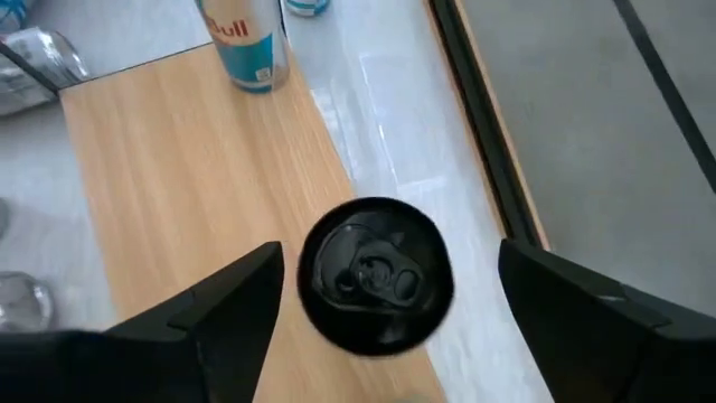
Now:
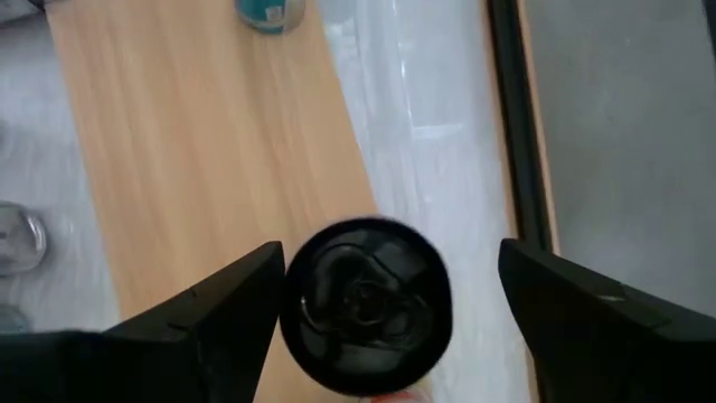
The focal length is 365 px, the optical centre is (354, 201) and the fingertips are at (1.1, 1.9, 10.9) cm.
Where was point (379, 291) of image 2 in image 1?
[385, 262]
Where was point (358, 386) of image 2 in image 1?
[375, 351]
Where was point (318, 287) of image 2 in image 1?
[327, 266]
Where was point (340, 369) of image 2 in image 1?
[356, 340]
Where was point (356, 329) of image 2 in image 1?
[366, 300]
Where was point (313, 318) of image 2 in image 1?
[325, 294]
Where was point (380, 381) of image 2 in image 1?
[392, 347]
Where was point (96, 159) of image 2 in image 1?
[106, 224]
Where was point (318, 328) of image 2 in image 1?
[331, 303]
